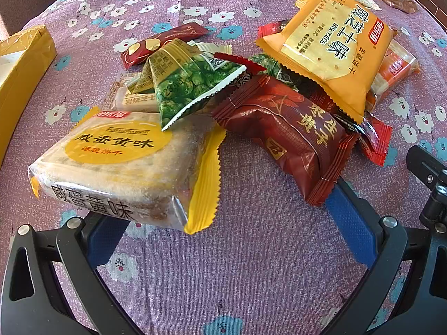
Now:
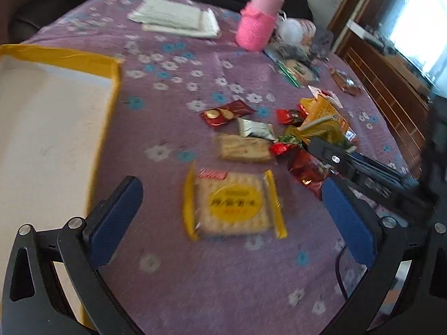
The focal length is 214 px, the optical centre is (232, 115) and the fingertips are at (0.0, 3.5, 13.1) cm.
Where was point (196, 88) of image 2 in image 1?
[136, 25]
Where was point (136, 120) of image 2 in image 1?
[54, 81]
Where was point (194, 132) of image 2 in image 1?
[104, 78]
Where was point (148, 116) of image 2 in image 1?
[66, 73]
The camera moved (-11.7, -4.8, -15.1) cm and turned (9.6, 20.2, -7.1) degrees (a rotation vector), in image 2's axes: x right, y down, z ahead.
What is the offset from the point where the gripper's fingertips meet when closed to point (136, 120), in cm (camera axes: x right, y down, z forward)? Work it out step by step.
Same point in image 1: (54, 81)
Lens distortion: too large to triangulate
Depth ≈ 25.3 cm
Right of the camera ≈ -12.1 cm
Down from the camera ≈ 0.7 cm
Offset = (right, down, depth) − fingertips = (-12.1, 0.7, 25.3) − (0.0, 3.5, 13.1) = (-12.1, -2.8, 12.2) cm
Would the fingertips close on that exact spot? no
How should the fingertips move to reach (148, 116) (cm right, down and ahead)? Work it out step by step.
Same point in image 1: (66, 73)
Lens distortion: too large to triangulate
Depth ≈ 26.4 cm
Right of the camera ≈ -11.0 cm
Down from the camera ≈ 0.2 cm
Offset = (right, down, depth) − fingertips = (-11.0, 0.2, 26.4) − (0.0, 3.5, 13.1) = (-11.0, -3.3, 13.3) cm
Would the fingertips close on that exact spot? no
